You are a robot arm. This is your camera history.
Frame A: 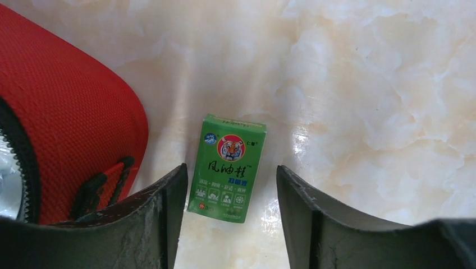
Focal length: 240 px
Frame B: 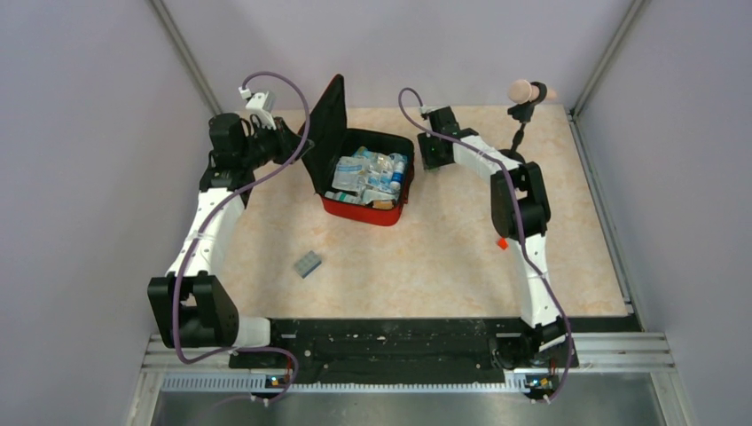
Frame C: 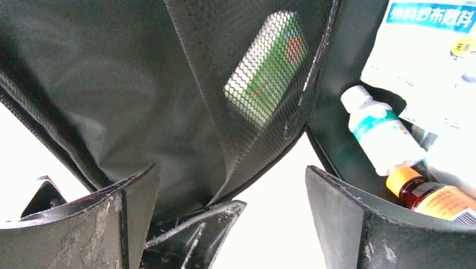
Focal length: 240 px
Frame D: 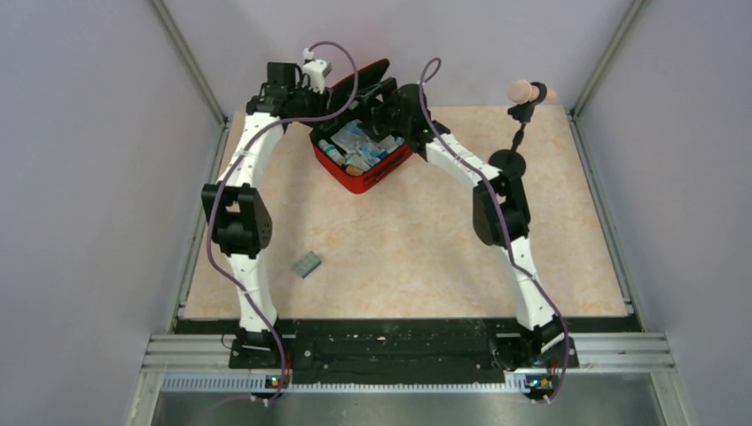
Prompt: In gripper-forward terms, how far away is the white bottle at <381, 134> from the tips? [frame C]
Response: 7.1 cm

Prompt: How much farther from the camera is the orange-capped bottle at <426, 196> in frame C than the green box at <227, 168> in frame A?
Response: 6.2 cm

